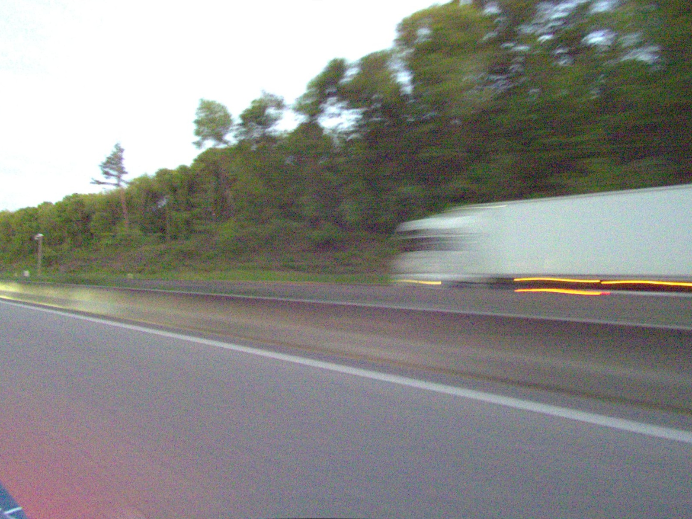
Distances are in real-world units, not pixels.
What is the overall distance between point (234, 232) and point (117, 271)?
2926 centimetres

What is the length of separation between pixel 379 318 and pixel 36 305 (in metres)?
15.8

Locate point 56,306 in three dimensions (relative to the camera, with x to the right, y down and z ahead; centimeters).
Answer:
(-1043, 166, 1496)

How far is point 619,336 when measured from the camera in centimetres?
485

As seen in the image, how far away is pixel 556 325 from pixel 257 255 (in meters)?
45.0

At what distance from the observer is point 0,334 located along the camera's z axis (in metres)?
9.02

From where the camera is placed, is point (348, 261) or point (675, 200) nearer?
point (675, 200)

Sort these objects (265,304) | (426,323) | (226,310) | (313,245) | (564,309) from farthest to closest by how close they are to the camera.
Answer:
(313,245), (226,310), (265,304), (564,309), (426,323)

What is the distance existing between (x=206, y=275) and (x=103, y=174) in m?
43.4

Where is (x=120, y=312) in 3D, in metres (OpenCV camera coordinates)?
(-6.48, 1.46, 11.99)

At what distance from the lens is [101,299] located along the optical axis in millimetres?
12990

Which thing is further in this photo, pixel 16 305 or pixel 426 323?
pixel 16 305

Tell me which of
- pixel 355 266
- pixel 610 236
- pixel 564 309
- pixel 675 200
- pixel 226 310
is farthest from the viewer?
pixel 355 266

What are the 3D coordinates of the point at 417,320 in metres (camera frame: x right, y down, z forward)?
(1.02, 0.85, 6.31)

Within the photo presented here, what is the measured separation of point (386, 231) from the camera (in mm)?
40747

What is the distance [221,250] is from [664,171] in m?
45.3

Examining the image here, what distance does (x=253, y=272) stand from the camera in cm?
4403

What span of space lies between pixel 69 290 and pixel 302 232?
29.7 m

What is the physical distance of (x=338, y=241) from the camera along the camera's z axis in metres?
43.5

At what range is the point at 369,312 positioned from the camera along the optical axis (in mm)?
6861

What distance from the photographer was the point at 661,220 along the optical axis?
552 inches

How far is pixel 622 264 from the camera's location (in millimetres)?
14563
